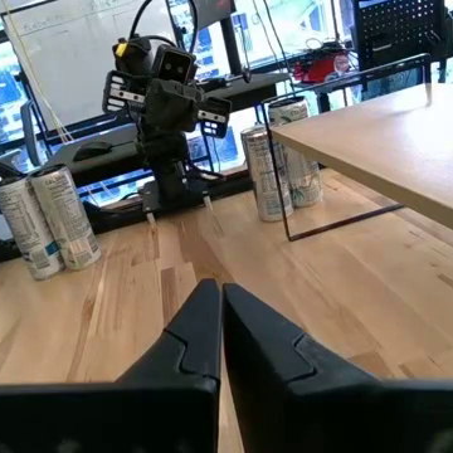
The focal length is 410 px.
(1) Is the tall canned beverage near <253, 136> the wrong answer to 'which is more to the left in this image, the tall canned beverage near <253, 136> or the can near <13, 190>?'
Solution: yes
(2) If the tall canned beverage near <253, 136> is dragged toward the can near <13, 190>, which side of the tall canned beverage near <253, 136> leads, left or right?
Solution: left
